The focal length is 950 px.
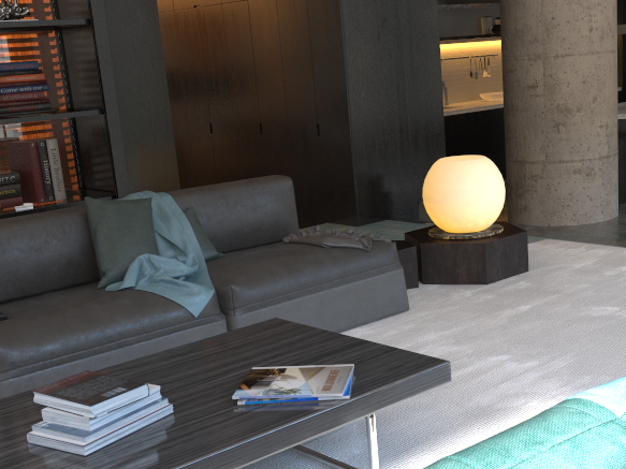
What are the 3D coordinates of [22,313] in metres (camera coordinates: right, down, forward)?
(-1.12, 0.31, 3.76)

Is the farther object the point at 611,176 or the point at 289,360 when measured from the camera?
the point at 611,176

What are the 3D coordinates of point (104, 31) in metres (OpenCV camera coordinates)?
(-1.20, -1.17, 5.71)

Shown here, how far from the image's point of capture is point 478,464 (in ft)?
3.69

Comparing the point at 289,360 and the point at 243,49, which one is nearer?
the point at 289,360

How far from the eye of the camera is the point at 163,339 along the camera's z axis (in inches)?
151

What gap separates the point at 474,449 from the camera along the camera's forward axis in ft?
3.83

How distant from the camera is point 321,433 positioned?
260cm

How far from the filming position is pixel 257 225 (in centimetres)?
473

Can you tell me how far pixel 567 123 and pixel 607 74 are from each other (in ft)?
1.93

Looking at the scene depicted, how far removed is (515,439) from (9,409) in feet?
6.76

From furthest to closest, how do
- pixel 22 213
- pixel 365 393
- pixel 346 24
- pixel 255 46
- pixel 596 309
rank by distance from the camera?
pixel 255 46 → pixel 346 24 → pixel 22 213 → pixel 596 309 → pixel 365 393

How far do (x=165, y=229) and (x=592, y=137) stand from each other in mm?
5505

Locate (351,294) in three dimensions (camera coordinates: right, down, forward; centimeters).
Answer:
(18, 28, 444)

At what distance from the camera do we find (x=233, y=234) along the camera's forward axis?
4668mm

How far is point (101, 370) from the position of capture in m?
3.15

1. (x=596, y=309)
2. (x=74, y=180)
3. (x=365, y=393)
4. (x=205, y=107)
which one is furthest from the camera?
(x=205, y=107)

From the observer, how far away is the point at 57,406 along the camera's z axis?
258cm

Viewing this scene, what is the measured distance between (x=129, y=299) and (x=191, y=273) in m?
0.40

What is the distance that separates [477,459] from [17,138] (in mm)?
5404

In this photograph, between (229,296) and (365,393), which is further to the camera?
(229,296)

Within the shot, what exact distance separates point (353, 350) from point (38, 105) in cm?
343

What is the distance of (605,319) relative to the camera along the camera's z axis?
4241mm
